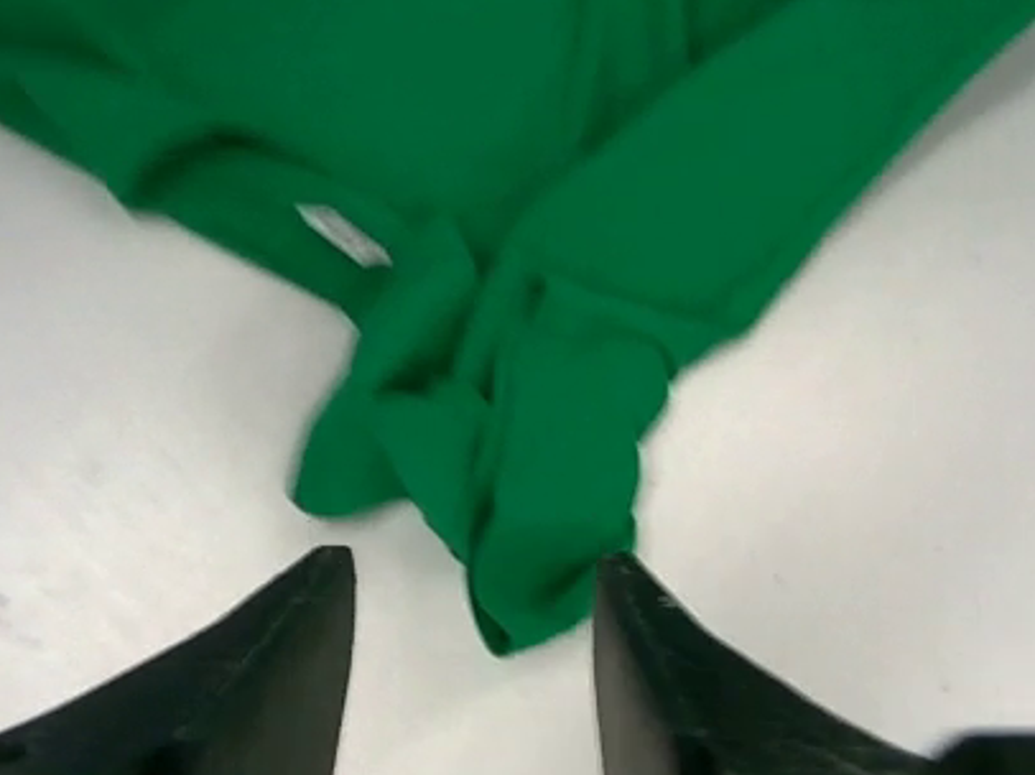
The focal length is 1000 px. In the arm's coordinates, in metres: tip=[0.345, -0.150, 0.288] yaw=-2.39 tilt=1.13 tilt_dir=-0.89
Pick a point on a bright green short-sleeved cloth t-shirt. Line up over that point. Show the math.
Bright green short-sleeved cloth t-shirt: at (534, 95)
Where the gripper would land: (403, 655)
Offset right in the image ~ 0.051 m
Offset up in the image ~ 0.247 m
Image right, in the arm's axes = (cos(yaw), sin(yaw)) = (cos(-2.39), sin(-2.39)) = (-0.731, -0.683)
Image up, in the arm's axes = (-sin(yaw), cos(yaw)) = (0.683, -0.731)
Move = offset right * image right + offset up * image up = 0.051 * (-0.731, -0.683) + 0.247 * (0.683, -0.731) = (0.131, -0.215) m
New position = tip + move = (0.345, -0.150) + (0.131, -0.215) = (0.476, -0.365) m
Distance to move = sqrt(0.131**2 + (-0.215)**2) = 0.252 m
Lined up before moving (within 0.02 m)? 0.252 >= 0.02, so no
